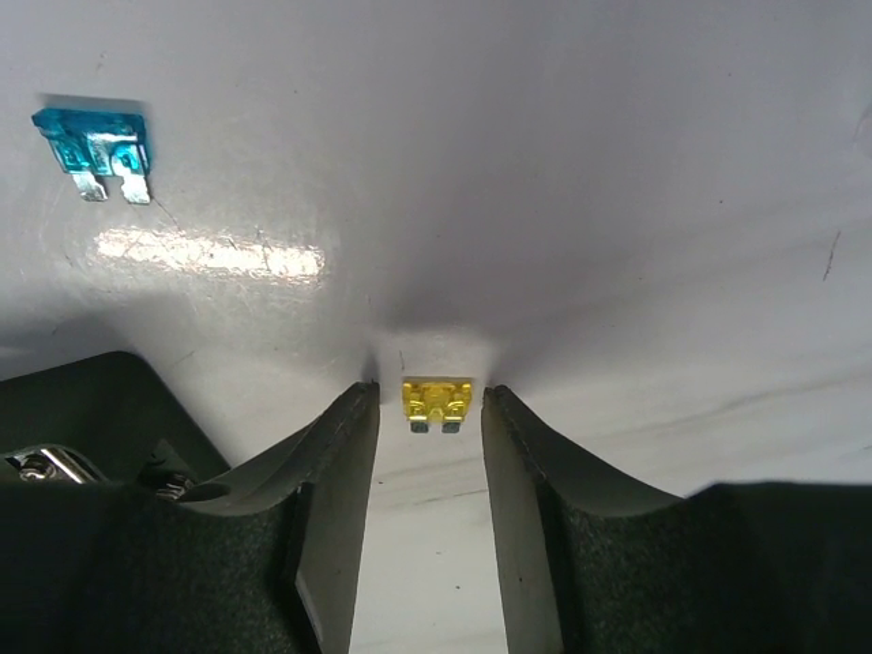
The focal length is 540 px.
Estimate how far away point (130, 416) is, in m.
0.130
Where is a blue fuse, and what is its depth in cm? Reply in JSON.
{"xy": [96, 143], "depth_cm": 10.5}
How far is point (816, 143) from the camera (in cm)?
11.1
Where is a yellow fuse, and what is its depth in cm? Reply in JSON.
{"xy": [440, 401], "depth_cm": 15.2}
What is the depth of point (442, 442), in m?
0.164
